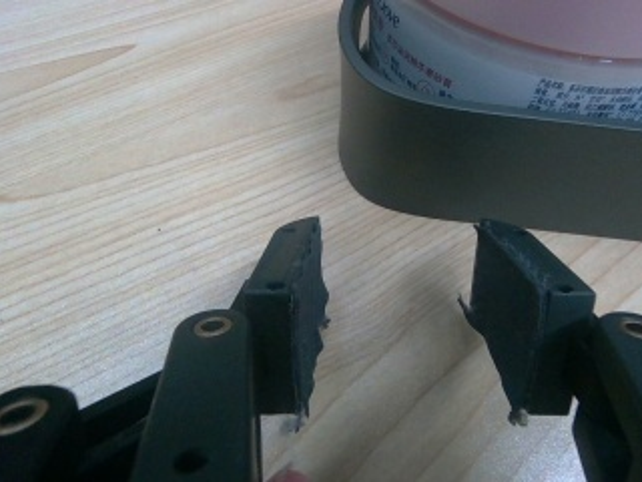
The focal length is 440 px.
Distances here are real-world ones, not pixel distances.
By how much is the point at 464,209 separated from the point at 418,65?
4.1 cm

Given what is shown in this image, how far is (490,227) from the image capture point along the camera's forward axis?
85 millimetres

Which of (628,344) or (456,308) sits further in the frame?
(456,308)

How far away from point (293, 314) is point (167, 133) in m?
0.100

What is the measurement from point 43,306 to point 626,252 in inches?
6.24

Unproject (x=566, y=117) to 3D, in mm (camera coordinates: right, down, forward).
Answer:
(52, -26, 88)

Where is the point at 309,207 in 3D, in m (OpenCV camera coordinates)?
(-0.003, -0.010, 0.129)

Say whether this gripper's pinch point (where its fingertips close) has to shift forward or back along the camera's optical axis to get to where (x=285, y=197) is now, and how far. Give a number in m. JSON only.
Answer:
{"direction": "forward", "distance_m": 0.019}

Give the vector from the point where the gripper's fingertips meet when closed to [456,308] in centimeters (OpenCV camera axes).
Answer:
(1.6, 1.0, -0.2)

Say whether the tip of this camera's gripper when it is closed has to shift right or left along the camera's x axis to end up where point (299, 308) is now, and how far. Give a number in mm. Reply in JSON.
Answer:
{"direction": "left", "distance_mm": 23}

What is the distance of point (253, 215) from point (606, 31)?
9.4 centimetres

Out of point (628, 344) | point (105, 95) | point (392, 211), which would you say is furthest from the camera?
point (105, 95)

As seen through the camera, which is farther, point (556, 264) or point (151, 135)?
point (151, 135)

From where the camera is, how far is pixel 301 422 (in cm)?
9.8

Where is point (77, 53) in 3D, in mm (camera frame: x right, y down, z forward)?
(-90, -70, 169)

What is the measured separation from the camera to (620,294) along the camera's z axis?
111mm

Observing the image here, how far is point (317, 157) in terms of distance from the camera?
0.139m

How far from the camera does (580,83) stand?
85 millimetres

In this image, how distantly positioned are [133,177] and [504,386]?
0.117 m

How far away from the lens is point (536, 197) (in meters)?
0.110

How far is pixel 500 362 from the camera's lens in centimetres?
8.1

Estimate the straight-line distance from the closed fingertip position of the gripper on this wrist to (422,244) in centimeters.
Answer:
1.4

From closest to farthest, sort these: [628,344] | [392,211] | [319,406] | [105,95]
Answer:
1. [628,344]
2. [319,406]
3. [392,211]
4. [105,95]

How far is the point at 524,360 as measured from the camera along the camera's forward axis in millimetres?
72

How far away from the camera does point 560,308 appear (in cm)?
6.6

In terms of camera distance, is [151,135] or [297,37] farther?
[297,37]

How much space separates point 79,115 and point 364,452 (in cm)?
13.8
